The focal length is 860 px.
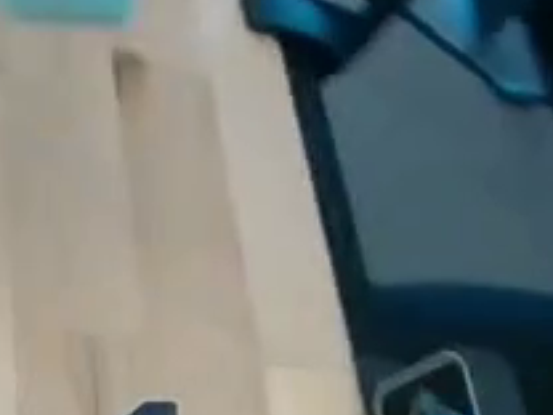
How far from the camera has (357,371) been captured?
13.30 inches

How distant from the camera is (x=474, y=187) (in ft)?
6.96

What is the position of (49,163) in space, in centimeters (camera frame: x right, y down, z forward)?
(-8.2, -1.6, 30.9)

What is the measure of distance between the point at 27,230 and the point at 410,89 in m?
1.97

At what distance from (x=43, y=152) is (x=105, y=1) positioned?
4.81 inches

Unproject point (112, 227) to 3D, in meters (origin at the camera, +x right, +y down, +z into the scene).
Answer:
(-0.059, 0.007, 0.309)

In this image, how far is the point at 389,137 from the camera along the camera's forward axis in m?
2.02

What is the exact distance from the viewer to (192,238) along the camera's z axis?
32.8 cm

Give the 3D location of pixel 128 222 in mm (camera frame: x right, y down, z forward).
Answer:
(-54, 6, 315)

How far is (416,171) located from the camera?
2018 millimetres

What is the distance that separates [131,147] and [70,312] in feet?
0.27

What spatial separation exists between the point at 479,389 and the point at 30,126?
18.5cm

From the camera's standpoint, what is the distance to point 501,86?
8.232 ft

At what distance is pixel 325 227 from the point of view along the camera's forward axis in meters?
0.38

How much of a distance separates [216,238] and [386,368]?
0.283ft

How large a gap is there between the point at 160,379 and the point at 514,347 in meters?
0.50

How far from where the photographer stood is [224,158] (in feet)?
1.19

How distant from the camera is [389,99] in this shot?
82.93 inches
